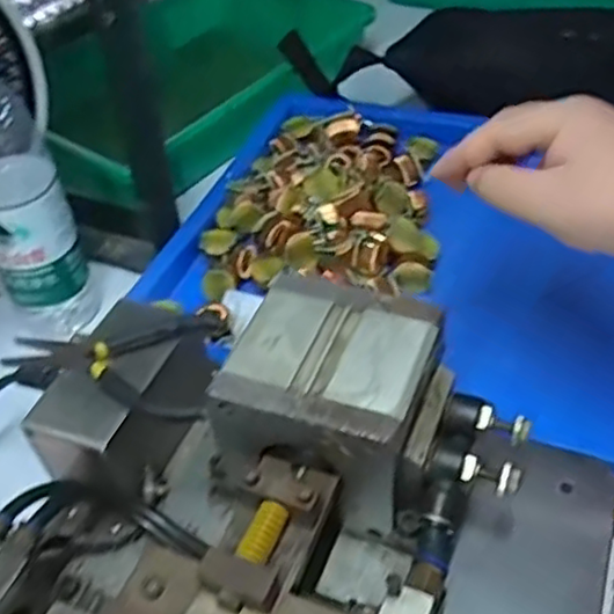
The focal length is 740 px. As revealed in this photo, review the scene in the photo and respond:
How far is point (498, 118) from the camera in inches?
15.81

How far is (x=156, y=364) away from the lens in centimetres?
40.6

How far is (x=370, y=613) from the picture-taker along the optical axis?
1.057 feet

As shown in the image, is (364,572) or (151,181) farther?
(151,181)

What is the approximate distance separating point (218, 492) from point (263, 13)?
0.640 metres

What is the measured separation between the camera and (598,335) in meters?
0.527

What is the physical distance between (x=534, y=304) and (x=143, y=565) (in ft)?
1.168

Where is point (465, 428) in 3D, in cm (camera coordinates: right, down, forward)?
(8.0, 6.1, 37.6)

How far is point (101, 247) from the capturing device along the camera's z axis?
644 millimetres

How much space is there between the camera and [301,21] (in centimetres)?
86.6

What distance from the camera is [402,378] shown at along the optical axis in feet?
1.136

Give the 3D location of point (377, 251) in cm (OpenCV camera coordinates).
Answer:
(5.2, -4.0, 55.8)

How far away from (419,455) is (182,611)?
129mm

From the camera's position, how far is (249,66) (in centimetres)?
92.4

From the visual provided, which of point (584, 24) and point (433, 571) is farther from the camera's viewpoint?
point (584, 24)

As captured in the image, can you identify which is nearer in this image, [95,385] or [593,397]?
[95,385]

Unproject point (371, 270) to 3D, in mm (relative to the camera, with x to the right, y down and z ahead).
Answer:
(48, -27, 562)

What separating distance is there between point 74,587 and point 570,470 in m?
0.270

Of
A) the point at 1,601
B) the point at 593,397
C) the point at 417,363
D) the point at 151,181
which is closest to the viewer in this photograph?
the point at 1,601

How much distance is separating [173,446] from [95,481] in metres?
0.052

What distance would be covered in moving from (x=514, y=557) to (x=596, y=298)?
8.97 inches

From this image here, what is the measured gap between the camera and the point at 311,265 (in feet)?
1.866

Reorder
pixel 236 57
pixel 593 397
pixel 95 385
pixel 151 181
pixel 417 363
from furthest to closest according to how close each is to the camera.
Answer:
1. pixel 236 57
2. pixel 151 181
3. pixel 593 397
4. pixel 95 385
5. pixel 417 363
